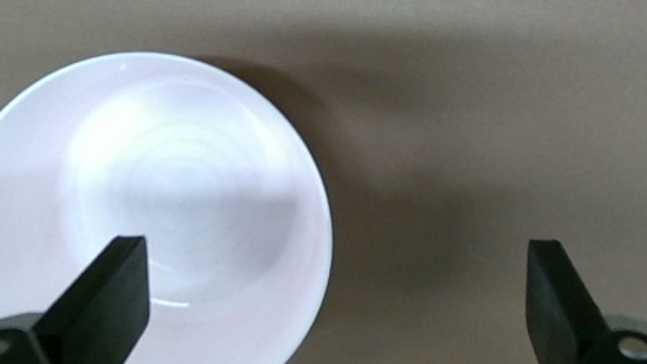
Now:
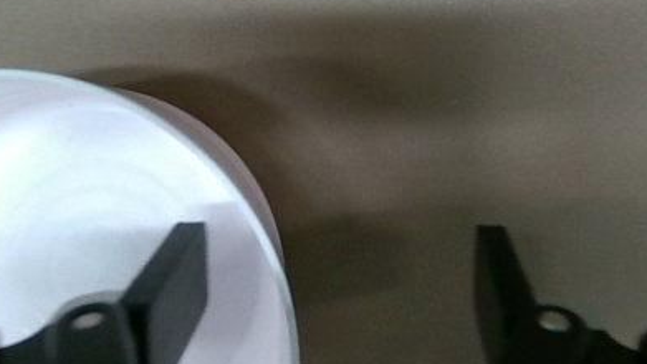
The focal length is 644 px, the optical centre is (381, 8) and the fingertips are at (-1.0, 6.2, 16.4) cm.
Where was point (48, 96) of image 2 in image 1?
[171, 71]
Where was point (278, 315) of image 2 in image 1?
[311, 243]
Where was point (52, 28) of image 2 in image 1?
[173, 26]
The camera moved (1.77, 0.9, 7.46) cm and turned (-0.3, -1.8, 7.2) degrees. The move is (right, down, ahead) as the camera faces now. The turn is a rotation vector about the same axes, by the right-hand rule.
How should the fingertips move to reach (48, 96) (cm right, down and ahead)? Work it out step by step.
Same point in image 1: (171, 71)
Lens distortion: small
With the camera's turn undone = (171, 71) rotated by (0.3, 1.8, -7.2) degrees = (202, 91)
Shift in x = 202 − 48 = 154 px
Pixels from centre = 202 − 381 = -179 px
Depth = (focal length × move right − pixels from centre × move ahead) ÷ shift = (644 × 1.77 − (-179) × 7.46) ÷ 154 = (1139.88 − (-1335.34)) ÷ 154 = 2475.22 ÷ 154 = 16.1 cm
Right of the camera = (x − centre x) × depth ÷ focal length = (48 − 381) × 16.1 ÷ 644 = -8.3 cm
Down from the camera = (y − centre y) × depth ÷ focal length = (96 − 8) × 16.1 ÷ 644 = 2.2 cm
From the fingertips = (right, down, depth) − fingertips = (-8.3, 2.2, 16.1) − (-1.0, 6.2, 16.4) = (-7.3, -4.0, -0.3) cm
If I closed now, would that point be between the fingertips? no
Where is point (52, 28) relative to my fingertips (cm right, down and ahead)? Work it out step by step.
Same point in image 1: (173, 26)
Lens distortion: small
With the camera's turn undone = (173, 26) rotated by (0.3, 1.8, -7.2) degrees = (199, 47)
Shift in x = 199 − 52 = 147 px
Pixels from centre = 199 − 381 = -182 px
Depth = (focal length × move right − pixels from centre × move ahead) ÷ shift = (644 × 1.77 − (-182) × 7.46) ÷ 147 = (1139.88 − (-1357.72)) ÷ 147 = 2497.6 ÷ 147 = 17.0 cm
Right of the camera = (x − centre x) × depth ÷ focal length = (52 − 381) × 17.0 ÷ 644 = -8.7 cm
Down from the camera = (y − centre y) × depth ÷ focal length = (28 − 8) × 17.0 ÷ 644 = 0.5 cm
From the fingertips = (right, down, depth) − fingertips = (-8.7, 0.5, 17.0) − (-1.0, 6.2, 16.4) = (-7.7, -5.7, 0.6) cm
If I closed now, would that point be between the fingertips? no
